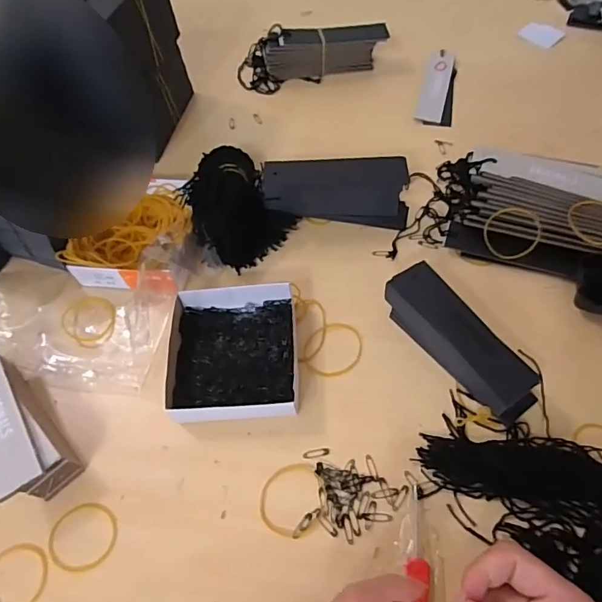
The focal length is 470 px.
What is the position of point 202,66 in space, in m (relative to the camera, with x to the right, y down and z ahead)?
(-0.123, -0.294, 0.598)

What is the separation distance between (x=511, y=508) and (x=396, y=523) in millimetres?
78

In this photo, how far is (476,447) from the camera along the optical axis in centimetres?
32.9

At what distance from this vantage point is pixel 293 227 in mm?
455

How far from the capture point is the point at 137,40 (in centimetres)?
45.4

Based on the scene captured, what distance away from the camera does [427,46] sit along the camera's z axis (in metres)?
0.599

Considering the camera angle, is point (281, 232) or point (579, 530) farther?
point (281, 232)

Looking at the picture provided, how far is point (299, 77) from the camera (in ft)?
1.890

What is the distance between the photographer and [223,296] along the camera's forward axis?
0.396 meters

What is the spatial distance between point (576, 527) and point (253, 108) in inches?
20.12

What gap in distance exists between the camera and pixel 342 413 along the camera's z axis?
14.11 inches

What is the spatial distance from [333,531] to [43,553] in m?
0.198

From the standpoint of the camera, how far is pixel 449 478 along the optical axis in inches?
12.72

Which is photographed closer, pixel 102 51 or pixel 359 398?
pixel 359 398

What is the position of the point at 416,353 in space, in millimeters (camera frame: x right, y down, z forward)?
(93, 42, 375)

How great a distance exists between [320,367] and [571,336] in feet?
0.658

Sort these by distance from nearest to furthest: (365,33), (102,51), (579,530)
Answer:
(579,530), (102,51), (365,33)

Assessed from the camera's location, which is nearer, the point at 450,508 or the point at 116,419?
the point at 450,508

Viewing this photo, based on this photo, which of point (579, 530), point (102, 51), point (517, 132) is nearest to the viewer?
point (579, 530)

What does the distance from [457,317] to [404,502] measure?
0.138 m

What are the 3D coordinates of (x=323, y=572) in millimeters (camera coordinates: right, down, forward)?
(15, 176, 301)

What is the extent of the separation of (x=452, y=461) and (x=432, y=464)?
1.4 cm

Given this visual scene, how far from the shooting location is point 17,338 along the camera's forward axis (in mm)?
409
